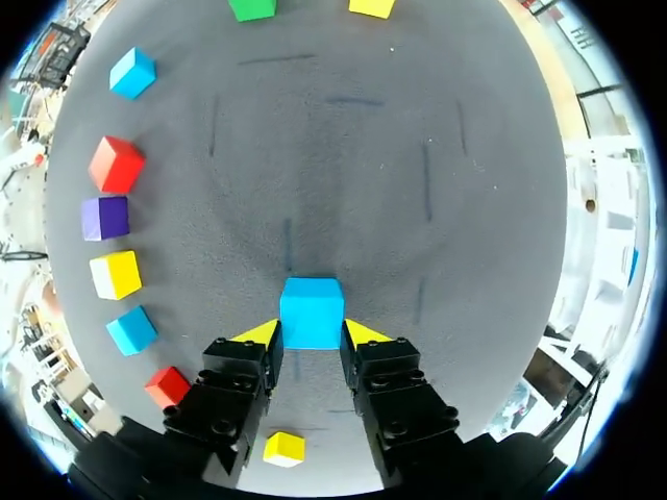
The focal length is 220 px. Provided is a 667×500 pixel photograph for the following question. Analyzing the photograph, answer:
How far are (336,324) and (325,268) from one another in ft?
0.124

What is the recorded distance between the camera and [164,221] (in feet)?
0.398

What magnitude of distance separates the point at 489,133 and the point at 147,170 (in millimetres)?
248

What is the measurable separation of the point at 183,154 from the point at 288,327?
0.400 feet

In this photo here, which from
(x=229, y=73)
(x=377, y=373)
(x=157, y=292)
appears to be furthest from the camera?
(x=157, y=292)

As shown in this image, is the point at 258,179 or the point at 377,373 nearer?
the point at 377,373

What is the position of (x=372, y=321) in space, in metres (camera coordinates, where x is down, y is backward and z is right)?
(0.050, -0.132, 0.034)

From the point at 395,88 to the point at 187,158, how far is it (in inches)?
5.49

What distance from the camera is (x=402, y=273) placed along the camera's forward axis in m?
0.127

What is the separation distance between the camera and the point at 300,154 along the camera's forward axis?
0.116 m

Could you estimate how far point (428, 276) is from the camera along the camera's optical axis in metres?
0.127

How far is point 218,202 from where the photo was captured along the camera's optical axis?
0.120 m

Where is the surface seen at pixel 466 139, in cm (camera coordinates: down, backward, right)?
(-7.0, -11.2, 9.9)

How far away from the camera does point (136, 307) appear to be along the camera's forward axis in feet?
0.415

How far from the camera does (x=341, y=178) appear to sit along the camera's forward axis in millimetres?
118

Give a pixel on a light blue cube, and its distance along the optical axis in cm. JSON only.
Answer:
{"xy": [311, 310], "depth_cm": 9.7}

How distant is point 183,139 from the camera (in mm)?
113

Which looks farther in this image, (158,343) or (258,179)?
(158,343)
